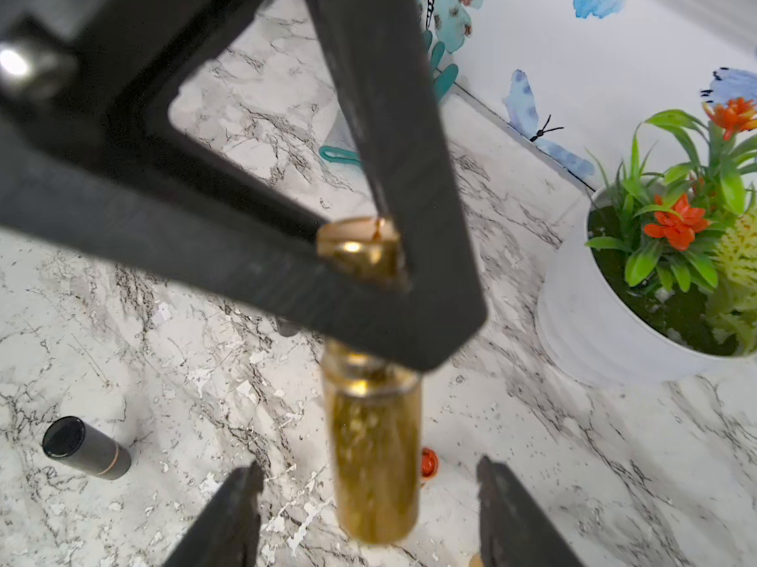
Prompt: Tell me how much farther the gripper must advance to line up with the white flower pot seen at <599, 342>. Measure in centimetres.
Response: 16.9

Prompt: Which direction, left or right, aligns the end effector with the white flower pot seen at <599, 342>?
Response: right

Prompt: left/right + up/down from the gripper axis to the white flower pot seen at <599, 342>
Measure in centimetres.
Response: right: 15.7 / down: 9.5

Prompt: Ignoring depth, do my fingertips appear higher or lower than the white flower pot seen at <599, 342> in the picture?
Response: lower

